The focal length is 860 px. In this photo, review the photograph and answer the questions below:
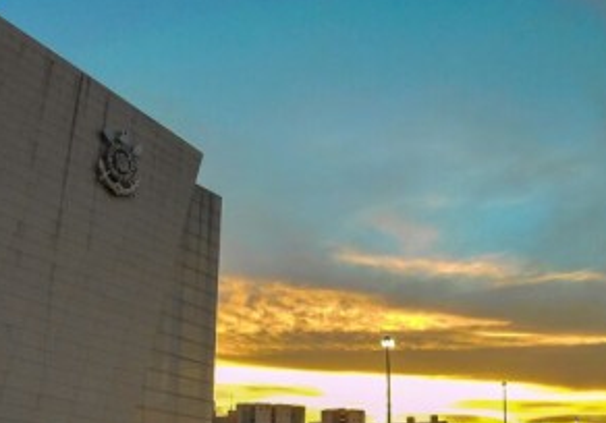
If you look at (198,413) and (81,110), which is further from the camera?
(198,413)

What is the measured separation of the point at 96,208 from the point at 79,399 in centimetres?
762

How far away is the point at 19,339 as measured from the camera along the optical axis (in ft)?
99.7

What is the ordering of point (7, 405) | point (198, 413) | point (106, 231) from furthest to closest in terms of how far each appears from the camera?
point (198, 413) → point (106, 231) → point (7, 405)

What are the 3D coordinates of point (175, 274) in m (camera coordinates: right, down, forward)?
(-6.55, 3.23, 43.45)

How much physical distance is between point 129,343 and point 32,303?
623 centimetres

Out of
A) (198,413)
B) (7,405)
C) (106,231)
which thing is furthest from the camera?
(198,413)

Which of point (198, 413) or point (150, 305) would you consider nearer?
point (150, 305)

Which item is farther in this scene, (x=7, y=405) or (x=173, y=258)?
(x=173, y=258)

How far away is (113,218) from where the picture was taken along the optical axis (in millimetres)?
35329

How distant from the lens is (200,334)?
4504 cm

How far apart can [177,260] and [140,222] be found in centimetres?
665

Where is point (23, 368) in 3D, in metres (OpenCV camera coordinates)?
(-10.16, 5.71, 30.50)

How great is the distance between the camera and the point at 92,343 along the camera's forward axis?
34.0 metres

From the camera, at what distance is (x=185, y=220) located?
43370mm

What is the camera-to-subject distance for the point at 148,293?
37.4 metres

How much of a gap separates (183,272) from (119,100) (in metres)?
11.5

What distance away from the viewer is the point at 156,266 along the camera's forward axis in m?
38.0

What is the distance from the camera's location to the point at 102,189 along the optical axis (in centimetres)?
3483

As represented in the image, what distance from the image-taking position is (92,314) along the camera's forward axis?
34.0 m

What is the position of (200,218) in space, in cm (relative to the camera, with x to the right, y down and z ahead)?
(-565, 39, 4658)

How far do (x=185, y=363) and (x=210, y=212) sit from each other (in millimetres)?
8679

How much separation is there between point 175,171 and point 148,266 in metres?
4.91
